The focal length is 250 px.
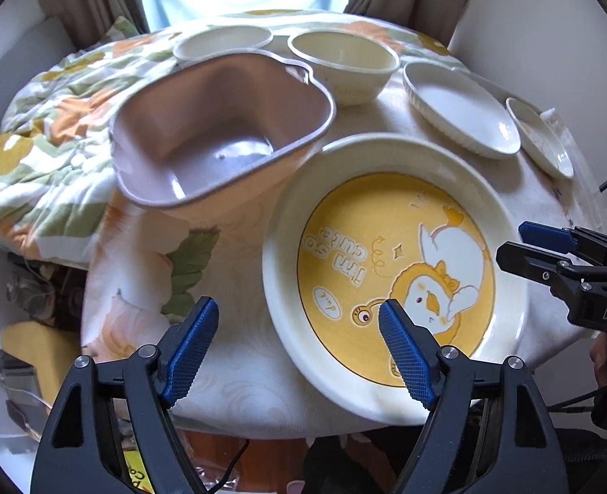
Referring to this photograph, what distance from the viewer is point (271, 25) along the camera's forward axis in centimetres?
61.6

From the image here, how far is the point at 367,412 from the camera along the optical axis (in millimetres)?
96

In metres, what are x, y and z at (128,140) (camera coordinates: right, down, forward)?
(-0.128, -0.076, 0.139)

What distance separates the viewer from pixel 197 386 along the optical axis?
122mm

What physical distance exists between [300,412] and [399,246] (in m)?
0.12

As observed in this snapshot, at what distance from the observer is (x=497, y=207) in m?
0.15

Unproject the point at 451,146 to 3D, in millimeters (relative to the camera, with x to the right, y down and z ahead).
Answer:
(156, -103, 214)

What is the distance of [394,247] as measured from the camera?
0.529 feet

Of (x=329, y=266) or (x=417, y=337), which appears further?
(x=329, y=266)

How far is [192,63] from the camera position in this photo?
0.495ft

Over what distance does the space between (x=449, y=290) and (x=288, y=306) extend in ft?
0.37

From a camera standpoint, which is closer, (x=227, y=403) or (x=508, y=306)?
(x=227, y=403)

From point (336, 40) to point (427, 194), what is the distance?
196 millimetres

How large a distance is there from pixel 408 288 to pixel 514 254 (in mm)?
73

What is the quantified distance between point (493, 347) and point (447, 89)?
0.33 m

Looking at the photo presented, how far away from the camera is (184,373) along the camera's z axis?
0.242 feet

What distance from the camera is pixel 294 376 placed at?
0.13 m

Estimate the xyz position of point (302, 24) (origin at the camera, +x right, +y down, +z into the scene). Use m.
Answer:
(0.000, -0.776, 0.625)

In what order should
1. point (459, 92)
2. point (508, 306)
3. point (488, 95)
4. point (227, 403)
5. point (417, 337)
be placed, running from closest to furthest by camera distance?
point (417, 337) < point (227, 403) < point (508, 306) < point (488, 95) < point (459, 92)

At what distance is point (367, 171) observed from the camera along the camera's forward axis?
0.18 meters

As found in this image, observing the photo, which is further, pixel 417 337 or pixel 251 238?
pixel 251 238

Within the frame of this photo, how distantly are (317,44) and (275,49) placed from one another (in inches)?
2.77

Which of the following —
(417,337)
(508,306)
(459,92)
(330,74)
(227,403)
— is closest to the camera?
(417,337)
